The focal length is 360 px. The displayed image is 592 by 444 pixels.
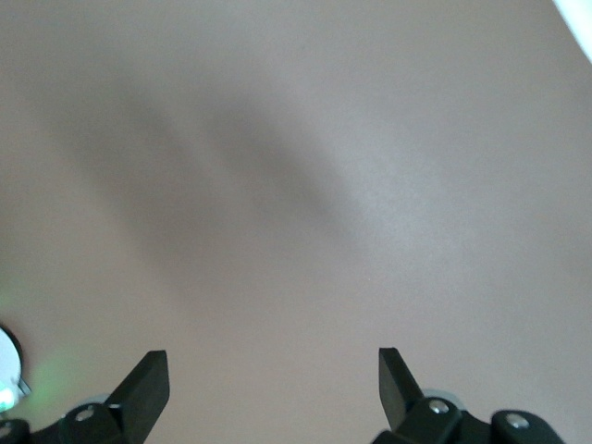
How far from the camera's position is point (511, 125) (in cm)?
45.8

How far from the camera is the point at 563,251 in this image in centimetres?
47.4

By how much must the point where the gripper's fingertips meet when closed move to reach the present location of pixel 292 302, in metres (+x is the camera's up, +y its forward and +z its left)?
(-0.058, 0.366, -0.003)

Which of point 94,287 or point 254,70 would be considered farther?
point 94,287

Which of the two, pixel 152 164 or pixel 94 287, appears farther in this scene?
pixel 94 287

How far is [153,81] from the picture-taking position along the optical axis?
0.503 m

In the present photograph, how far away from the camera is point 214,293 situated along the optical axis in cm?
54.2

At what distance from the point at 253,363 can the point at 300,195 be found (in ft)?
0.883

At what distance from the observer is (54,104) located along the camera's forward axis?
0.524 metres

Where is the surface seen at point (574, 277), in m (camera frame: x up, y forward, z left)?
(-0.074, 0.478, -0.373)

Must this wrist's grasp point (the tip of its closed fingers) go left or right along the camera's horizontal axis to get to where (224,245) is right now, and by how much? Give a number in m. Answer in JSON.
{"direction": "left", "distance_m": 0.098}

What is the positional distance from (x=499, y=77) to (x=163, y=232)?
19.94 inches

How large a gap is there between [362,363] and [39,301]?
20.75 inches

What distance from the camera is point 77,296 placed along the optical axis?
570 mm

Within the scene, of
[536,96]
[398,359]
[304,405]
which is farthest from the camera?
[304,405]

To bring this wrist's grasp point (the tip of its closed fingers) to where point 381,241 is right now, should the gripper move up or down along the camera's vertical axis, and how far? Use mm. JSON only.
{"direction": "up", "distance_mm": 34}

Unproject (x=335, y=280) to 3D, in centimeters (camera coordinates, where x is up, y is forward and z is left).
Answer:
(-8.3, 51.7, -5.3)

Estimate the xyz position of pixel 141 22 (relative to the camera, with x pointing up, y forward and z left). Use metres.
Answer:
(0.278, 0.491, 0.218)

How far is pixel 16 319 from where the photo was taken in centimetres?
59.0

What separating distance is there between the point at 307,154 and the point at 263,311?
0.239m

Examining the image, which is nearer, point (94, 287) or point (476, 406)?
point (476, 406)

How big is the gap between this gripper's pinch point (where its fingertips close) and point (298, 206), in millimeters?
353

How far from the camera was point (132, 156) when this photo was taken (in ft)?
1.718

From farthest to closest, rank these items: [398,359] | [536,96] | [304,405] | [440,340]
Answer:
[304,405] → [440,340] → [536,96] → [398,359]

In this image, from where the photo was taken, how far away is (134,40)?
19.54 inches

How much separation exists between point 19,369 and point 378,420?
0.602 m

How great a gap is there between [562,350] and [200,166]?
0.572 m
